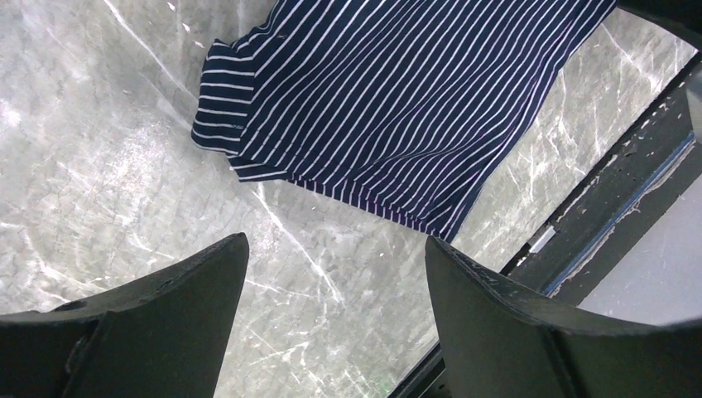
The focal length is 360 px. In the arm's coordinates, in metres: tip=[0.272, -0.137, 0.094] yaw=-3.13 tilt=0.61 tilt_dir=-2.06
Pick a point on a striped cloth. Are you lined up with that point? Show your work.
Striped cloth: pixel (372, 99)
Spot straight below the gripper: (299, 184)
Gap right in the picture ≈ 0.044 m
Gap up in the picture ≈ 0.050 m
Picture right, in the arm's axes = (cos(yaw), sin(yaw)) = (cos(-3.13), sin(-3.13)) = (-1.000, -0.012)
Picture up, in the arm's axes = (-sin(yaw), cos(yaw)) = (0.012, -1.000)
Move = gap right · picture right + gap up · picture up = 0.044 · (-1.000, -0.012) + 0.050 · (0.012, -1.000) = (-0.043, -0.051) m
New position = tip + move = (0.272, -0.137) + (-0.043, -0.051) = (0.229, -0.188) m
Length of the move = √((-0.043)² + (-0.051)²) = 0.067 m
Lined up (within 0.02 m)? 0.067 ≥ 0.02, so no
